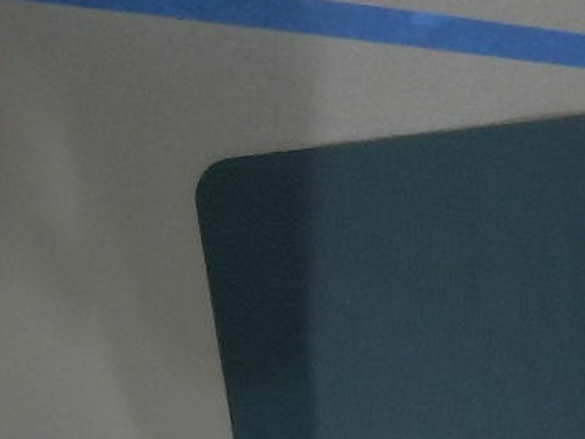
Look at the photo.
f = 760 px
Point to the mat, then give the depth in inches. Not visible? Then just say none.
(531, 320), 9.8 inches
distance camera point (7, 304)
Around 9.1 inches.
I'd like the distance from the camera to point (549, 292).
It's roughly 9.8 inches from the lens.
